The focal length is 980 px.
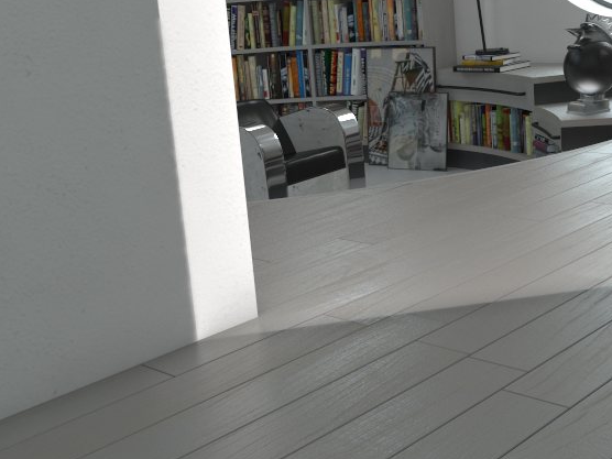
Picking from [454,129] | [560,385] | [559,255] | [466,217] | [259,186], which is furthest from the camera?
[454,129]

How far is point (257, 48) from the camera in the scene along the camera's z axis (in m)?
7.30

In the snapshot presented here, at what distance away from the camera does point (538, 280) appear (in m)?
2.12

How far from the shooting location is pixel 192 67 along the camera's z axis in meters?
1.88

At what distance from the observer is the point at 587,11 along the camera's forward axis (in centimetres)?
633

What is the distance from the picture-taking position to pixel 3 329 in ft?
5.51

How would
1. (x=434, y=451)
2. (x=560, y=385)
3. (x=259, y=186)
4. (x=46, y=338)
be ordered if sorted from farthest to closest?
(x=259, y=186), (x=46, y=338), (x=560, y=385), (x=434, y=451)

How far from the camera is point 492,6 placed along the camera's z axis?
6823mm

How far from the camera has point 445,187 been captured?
3104 millimetres

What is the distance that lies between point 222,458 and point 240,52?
6072 millimetres

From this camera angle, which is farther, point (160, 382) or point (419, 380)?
point (160, 382)

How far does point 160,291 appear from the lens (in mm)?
1890

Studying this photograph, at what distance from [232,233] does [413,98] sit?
504 cm

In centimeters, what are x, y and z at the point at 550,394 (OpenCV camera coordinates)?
(40, 27, 156)

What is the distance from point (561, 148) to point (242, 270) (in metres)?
3.67

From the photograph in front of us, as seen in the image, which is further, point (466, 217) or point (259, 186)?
point (259, 186)

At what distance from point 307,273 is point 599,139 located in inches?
133

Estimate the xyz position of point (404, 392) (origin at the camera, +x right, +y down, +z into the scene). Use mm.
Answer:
(165, 271, 1633)

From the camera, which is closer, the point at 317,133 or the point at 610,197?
the point at 610,197

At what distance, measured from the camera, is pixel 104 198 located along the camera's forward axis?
5.84ft

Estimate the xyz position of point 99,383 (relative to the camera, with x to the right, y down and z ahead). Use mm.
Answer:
(-368, 275, 1807)

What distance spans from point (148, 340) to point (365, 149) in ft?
18.1

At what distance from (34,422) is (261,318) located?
539mm
